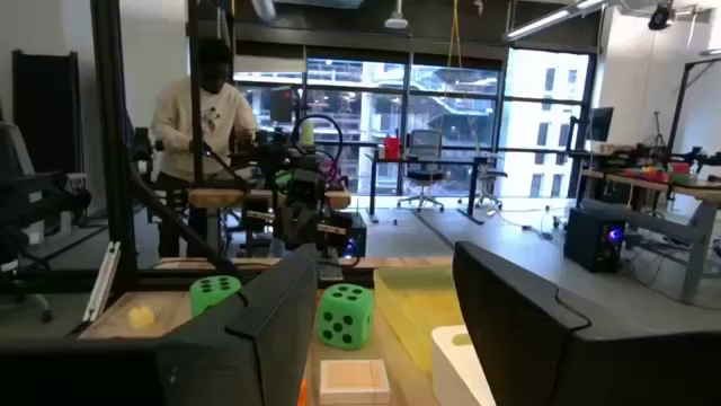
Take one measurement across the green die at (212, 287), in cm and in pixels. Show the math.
Actual size ≈ 7.0 cm
Endpoints: (191, 301), (231, 277)
Size in pixels = √((231 - 191)² + (301 - 277)²) = 47 px
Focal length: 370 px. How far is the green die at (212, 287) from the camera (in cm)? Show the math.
Distance = focal length · actual size / size in pixels = 370 · 7.0 / 47 = 55.1 cm
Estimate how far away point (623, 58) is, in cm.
416.9
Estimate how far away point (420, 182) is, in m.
4.636
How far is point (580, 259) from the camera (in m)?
3.325
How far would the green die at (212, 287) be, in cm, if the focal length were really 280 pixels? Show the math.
Distance = focal length · actual size / size in pixels = 280 · 7.0 / 47 = 41.7 cm
